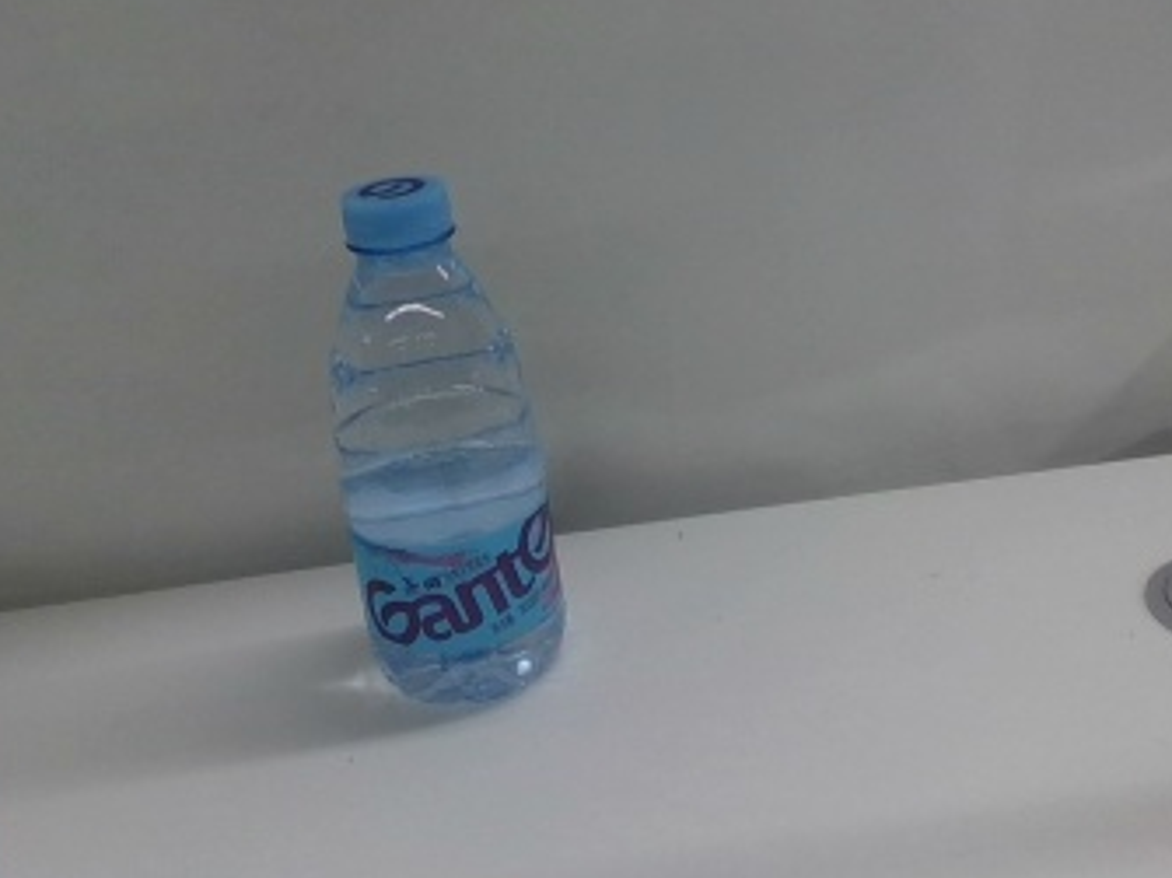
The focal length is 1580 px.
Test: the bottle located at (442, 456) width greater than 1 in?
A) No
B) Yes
B
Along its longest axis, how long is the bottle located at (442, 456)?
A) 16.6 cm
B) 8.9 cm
A
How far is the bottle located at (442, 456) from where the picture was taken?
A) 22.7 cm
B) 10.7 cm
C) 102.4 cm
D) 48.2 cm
D
